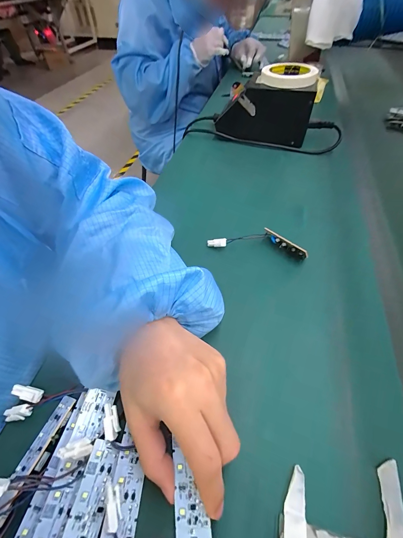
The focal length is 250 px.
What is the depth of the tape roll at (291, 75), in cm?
46.8
